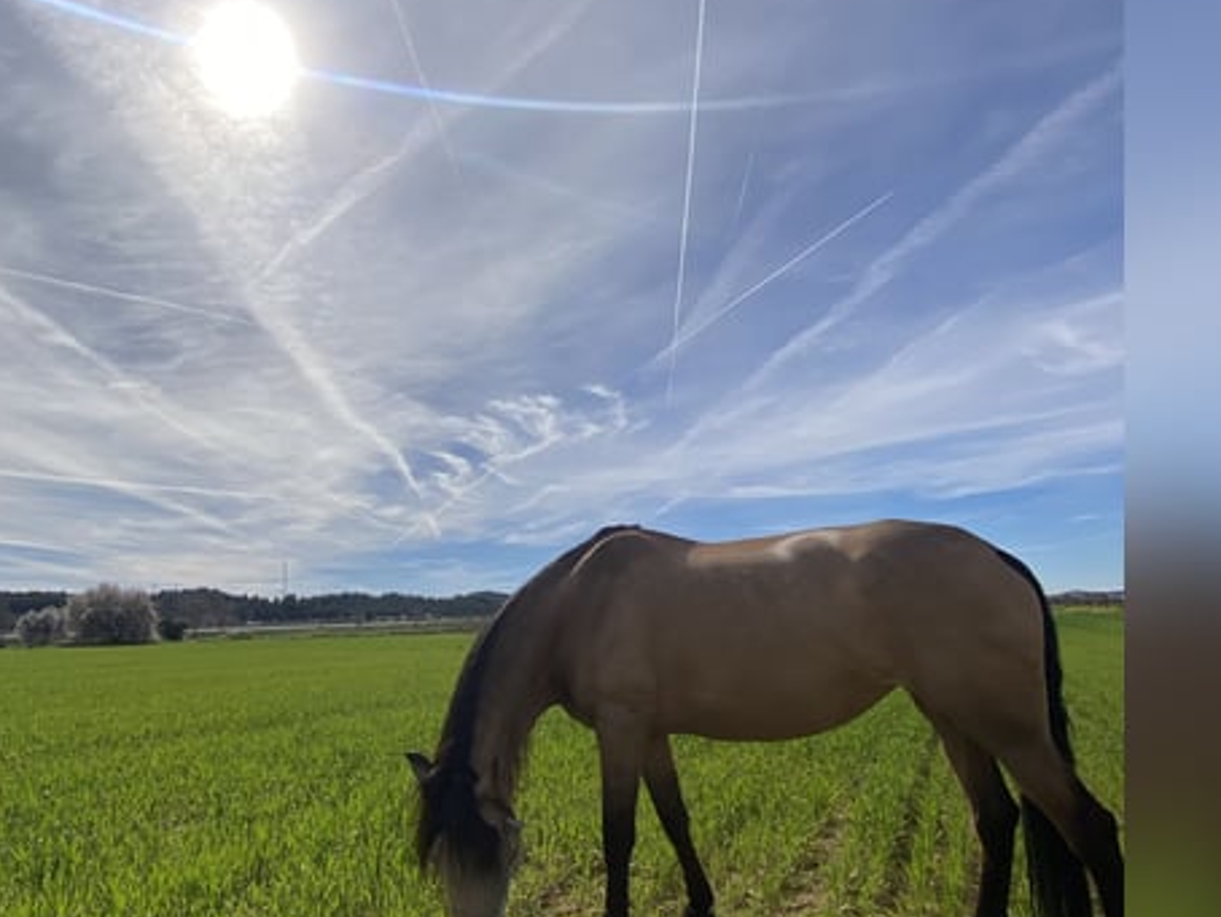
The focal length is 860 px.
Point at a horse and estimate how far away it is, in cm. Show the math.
Location: (767, 684)
Edges: (407, 754), (1063, 705)
Span in the image = √((1063 − 407)² + (754 − 705)²) = 658 px
Actual span ≈ 205.0 cm
Distance = focal length × actual span / span in the image = 860 × 205.0 / 658 = 267.9 cm
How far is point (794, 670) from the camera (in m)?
2.675
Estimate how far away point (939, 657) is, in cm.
250.0
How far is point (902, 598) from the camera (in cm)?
258.4
